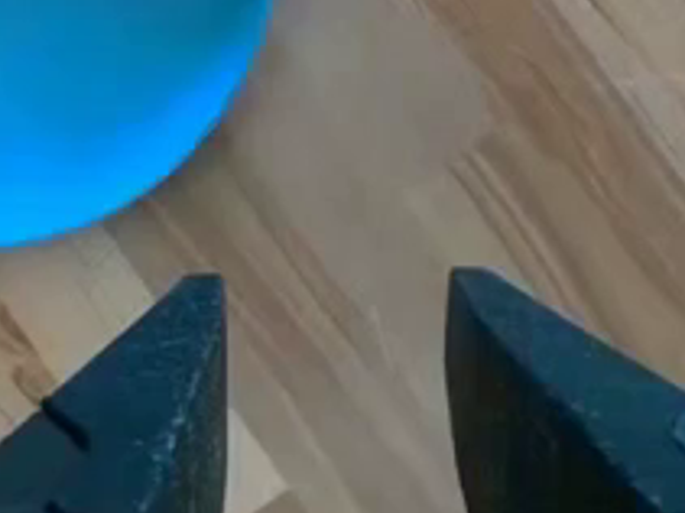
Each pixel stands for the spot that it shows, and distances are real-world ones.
For the log: distance between the point at [277, 478] and the point at [413, 495]? Answer: They're about 4.5 cm apart.
What's the depth to the point at [277, 478]? Answer: 36.2 cm from the camera.
Tell me the distance between the point at [465, 436] and the point at [287, 293]. Answer: The distance is about 26.1 cm.
Give me the range from the camera to the point at [413, 495]. Answer: Roughly 36.2 cm from the viewpoint.
Checking: how far is the point at [280, 92] from my camera right now? Answer: Estimated at 35.4 cm.
